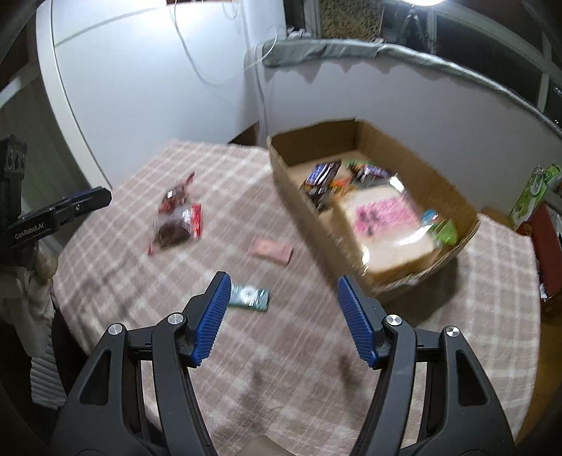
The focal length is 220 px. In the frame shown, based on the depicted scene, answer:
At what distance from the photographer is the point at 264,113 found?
0.791 metres

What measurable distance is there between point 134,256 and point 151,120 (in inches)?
14.54

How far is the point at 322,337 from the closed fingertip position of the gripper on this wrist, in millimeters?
84

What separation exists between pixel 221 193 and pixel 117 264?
0.634 ft

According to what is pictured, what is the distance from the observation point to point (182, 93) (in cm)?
47.2

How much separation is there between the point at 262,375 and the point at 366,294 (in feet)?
0.361

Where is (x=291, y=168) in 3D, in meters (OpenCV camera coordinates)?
(0.014, -0.083, 0.332)

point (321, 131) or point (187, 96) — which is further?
point (187, 96)

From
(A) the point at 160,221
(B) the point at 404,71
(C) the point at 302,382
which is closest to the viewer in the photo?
(C) the point at 302,382

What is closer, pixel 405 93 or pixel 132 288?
pixel 132 288

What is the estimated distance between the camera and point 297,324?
18.1 centimetres

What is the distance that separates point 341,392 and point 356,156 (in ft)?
1.099

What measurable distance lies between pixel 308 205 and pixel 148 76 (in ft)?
1.668

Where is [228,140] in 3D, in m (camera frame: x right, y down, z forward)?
(-0.192, -0.288, 0.717)

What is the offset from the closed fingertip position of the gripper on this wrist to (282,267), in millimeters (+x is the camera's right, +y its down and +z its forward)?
(-1, 12, 95)

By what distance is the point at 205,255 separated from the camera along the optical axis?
243 mm

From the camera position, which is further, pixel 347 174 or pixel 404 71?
pixel 404 71

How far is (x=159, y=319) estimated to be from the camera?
18.7cm

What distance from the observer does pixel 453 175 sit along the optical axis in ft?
1.834

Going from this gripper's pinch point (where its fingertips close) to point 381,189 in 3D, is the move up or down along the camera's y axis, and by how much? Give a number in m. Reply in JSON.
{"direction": "up", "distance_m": 0.072}

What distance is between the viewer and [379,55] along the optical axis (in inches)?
17.37

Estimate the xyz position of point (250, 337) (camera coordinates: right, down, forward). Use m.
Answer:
(-0.029, 0.104, 0.175)

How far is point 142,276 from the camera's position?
0.225 m

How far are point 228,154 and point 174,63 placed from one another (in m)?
0.337

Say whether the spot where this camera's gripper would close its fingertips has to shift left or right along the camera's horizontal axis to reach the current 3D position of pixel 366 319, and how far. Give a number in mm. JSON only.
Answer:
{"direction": "right", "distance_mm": 33}

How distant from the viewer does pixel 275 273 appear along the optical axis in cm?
22.1

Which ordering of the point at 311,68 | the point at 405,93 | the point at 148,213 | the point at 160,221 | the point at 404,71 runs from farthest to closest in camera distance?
the point at 311,68 → the point at 405,93 → the point at 404,71 → the point at 148,213 → the point at 160,221
